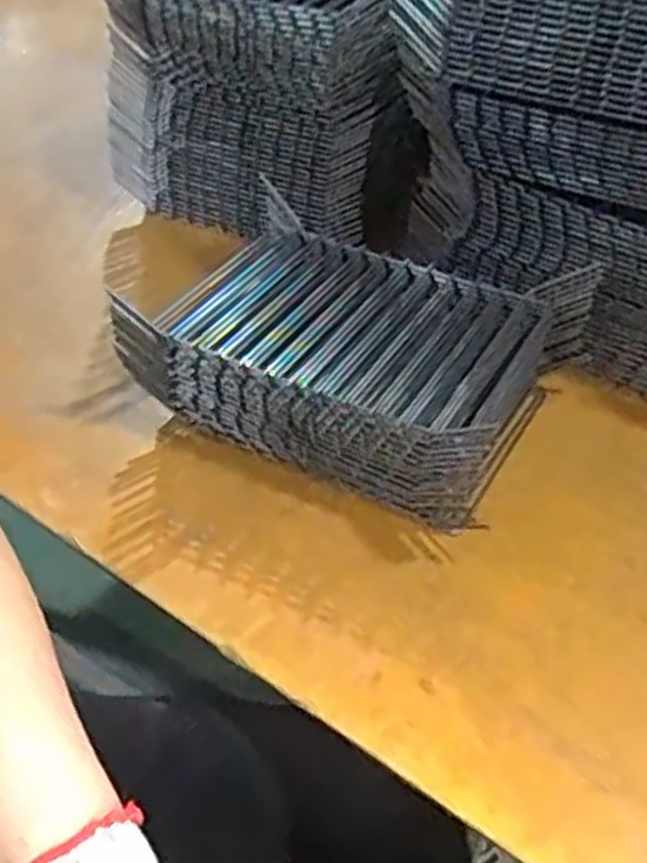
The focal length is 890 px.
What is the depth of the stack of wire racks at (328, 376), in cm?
68.7
